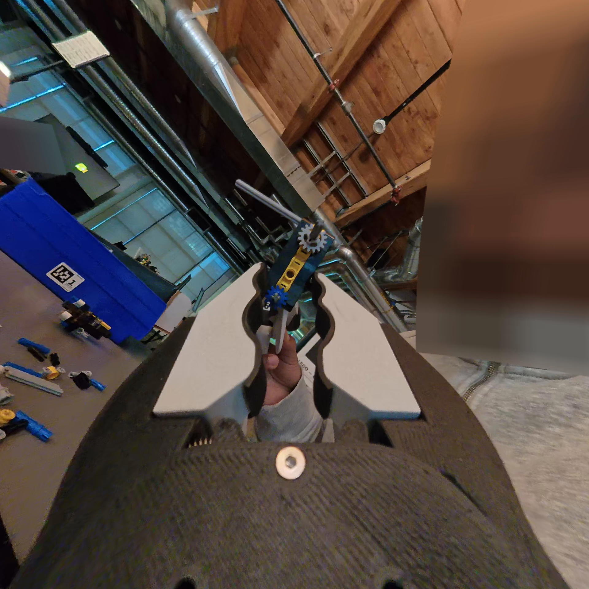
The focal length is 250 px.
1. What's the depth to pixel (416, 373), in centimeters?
7.4cm, roughly.
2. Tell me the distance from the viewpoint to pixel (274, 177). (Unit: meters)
2.889m or so.
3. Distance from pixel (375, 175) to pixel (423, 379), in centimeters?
My estimate is 333.1cm.
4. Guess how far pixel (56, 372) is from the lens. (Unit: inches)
That's 8.2in.
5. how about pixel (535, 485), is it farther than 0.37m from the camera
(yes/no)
no
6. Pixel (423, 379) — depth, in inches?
The camera is 2.8in from pixel (423, 379).
